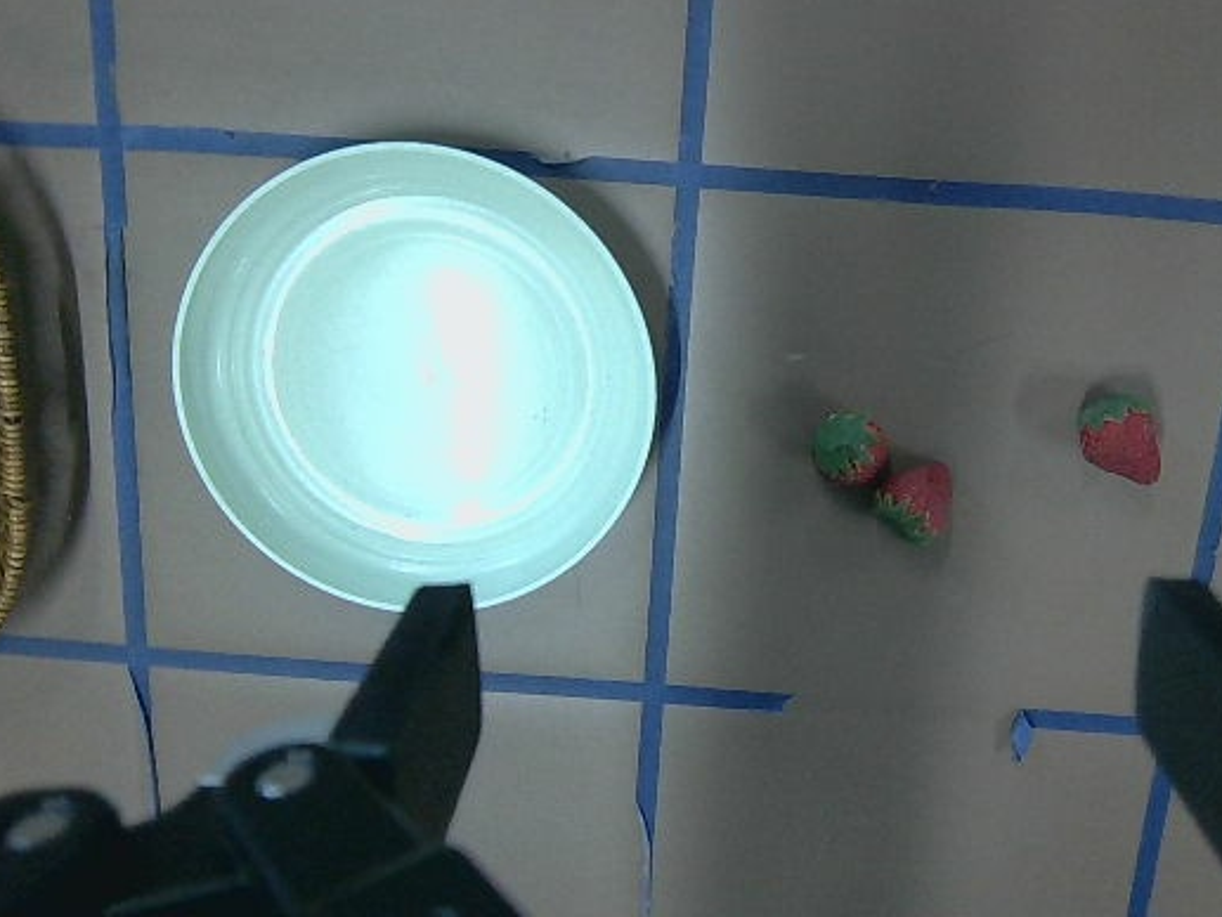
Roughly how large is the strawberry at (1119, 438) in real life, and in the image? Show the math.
Actual size: about 3.1 cm
Opposite edges: (1119, 395), (1119, 473)
Size in the image = 473 - 395 = 78 px
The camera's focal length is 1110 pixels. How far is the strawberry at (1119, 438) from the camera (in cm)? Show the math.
Depth = focal length * actual size / size in the image = 1110 * 3.1 / 78 = 44.1 cm
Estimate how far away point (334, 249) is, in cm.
45.0
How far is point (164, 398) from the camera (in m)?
0.475
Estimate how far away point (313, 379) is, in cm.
46.4
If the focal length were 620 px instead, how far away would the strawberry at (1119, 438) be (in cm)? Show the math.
Depth = focal length * actual size / size in the image = 620 * 3.1 / 78 = 24.6 cm
